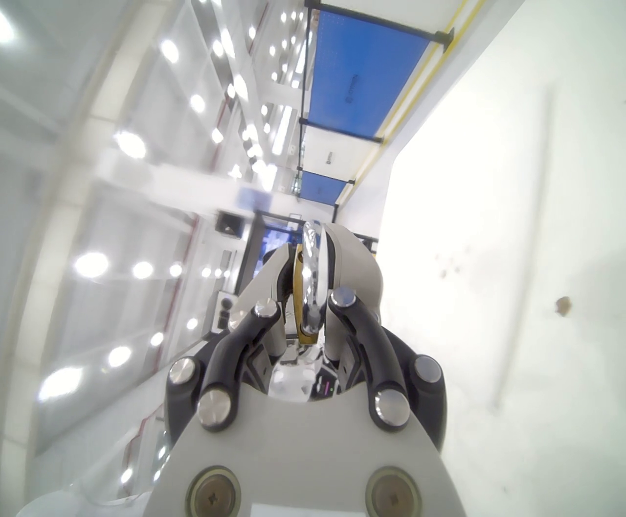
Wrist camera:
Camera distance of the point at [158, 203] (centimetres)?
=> ~329.4 centimetres
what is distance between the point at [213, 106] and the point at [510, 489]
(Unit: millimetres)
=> ~4838 millimetres
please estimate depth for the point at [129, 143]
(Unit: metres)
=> ~2.558 metres
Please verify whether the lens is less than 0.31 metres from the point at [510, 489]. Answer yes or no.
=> yes
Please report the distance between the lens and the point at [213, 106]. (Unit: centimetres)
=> ~383.6 centimetres
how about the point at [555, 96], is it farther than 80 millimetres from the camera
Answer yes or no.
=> yes
